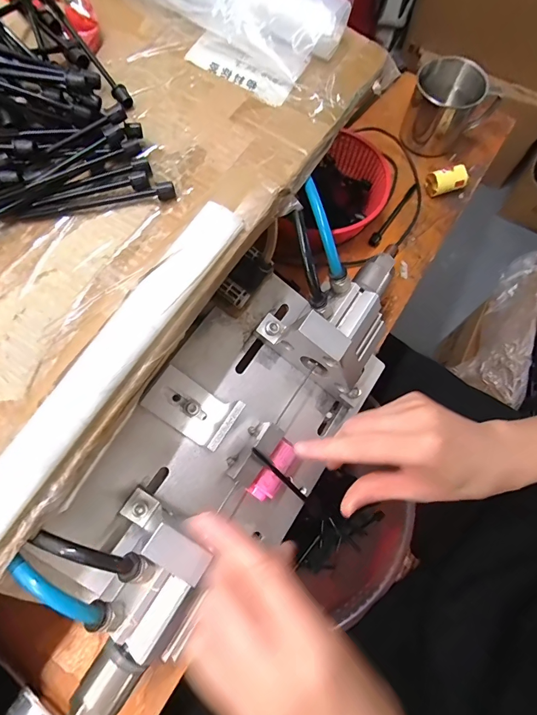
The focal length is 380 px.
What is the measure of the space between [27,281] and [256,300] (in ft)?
0.55

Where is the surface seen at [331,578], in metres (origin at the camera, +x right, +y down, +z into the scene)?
(0.085, 0.297, 0.506)

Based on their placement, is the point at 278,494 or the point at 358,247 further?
the point at 358,247

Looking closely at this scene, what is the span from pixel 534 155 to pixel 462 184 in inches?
42.46

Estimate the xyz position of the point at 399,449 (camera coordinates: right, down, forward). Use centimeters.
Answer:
(7.9, 5.6, 22.8)

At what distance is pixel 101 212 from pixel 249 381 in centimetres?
16.4

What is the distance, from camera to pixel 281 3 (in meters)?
0.27

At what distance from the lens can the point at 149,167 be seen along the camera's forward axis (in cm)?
25.4

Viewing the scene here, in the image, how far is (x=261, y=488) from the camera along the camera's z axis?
28.1 cm

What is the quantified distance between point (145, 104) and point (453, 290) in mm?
1458

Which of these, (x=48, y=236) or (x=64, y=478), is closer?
(x=64, y=478)

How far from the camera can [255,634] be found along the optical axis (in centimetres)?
16.8

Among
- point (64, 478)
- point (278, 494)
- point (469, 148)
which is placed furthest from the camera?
point (469, 148)

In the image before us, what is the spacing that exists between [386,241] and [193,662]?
0.39 m

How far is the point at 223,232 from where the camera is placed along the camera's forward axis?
9.20 inches

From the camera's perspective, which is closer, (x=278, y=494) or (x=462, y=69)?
(x=278, y=494)

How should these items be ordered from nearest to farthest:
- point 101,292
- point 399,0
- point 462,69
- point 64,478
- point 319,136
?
point 64,478
point 101,292
point 319,136
point 462,69
point 399,0

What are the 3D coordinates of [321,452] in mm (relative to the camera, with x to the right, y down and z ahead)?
(34, 61, 242)

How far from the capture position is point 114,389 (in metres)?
0.21

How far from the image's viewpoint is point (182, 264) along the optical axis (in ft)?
0.74

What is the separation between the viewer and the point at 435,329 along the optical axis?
5.078 ft

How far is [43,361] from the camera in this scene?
8.61 inches

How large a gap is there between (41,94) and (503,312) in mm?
762
